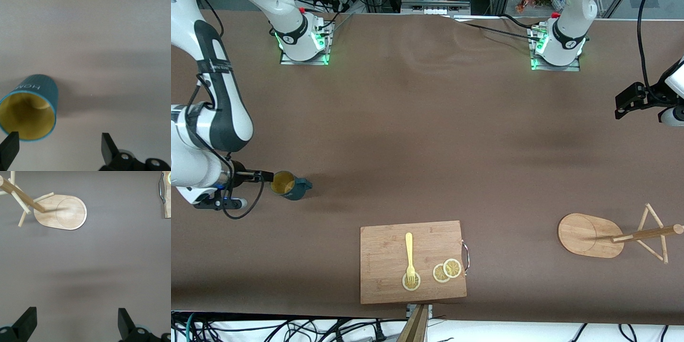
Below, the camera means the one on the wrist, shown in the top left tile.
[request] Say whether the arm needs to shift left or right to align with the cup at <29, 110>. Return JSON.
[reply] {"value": "left"}
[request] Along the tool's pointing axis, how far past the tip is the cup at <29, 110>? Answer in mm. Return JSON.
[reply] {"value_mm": 114}
